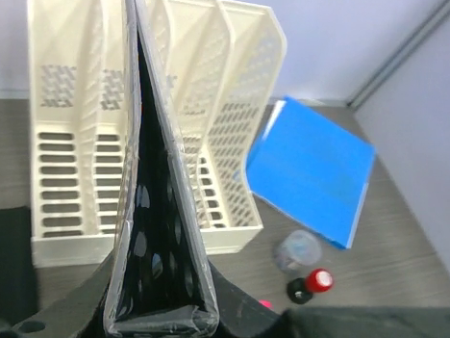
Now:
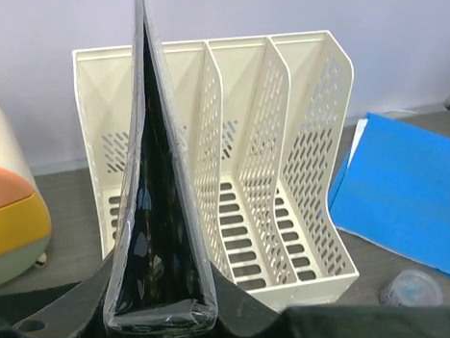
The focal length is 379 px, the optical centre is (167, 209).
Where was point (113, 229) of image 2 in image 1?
[42, 165]
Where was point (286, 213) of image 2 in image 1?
[206, 171]
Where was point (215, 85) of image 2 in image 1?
[165, 34]
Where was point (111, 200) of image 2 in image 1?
[41, 135]
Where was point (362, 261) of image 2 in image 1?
[264, 221]
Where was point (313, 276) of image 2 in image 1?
[224, 227]
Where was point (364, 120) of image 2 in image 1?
[283, 102]
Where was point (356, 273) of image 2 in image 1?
[260, 226]
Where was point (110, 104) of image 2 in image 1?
[56, 32]
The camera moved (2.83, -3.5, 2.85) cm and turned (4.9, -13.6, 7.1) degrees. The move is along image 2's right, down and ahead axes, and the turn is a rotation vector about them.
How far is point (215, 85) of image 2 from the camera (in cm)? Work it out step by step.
In image 1: (165, 34)
Lens distortion: small
With the camera's turn undone = (165, 34) rotated by (-4.9, 13.6, -7.1) degrees = (235, 65)
Parallax in x = 235 - 215 = 20 px
Pixels from centre = 235 - 167 = 68 px
Depth = (focal length * move right - pixels from centre * move ahead) / parallax = (379 * 2.83 - 68 * 2.85) / 20 = (1072.57 - 193.8) / 20 = 878.77 / 20 = 43.9 cm
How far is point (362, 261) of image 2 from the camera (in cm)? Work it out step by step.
In image 1: (264, 221)
Lens distortion: small
With the camera's turn undone = (264, 221) rotated by (-4.9, 13.6, -7.1) degrees = (372, 237)
Parallax in y = 237 - 261 = -24 px
Pixels from centre = 237 - 209 = 28 px
Depth = (focal length * move down - pixels from centre * move ahead) / parallax = (379 * (-3.5) - 28 * 2.85) / (-24) = (-1326.5 - 79.8) / (-24) = -1406.3 / (-24) = 58.6 cm
